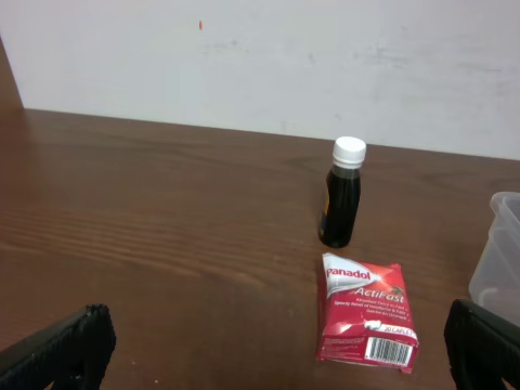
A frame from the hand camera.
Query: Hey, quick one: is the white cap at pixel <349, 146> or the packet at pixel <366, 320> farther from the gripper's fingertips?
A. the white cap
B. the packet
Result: A.
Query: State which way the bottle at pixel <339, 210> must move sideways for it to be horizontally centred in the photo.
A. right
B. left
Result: B.
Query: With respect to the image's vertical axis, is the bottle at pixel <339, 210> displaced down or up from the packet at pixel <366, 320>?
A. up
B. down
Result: A.
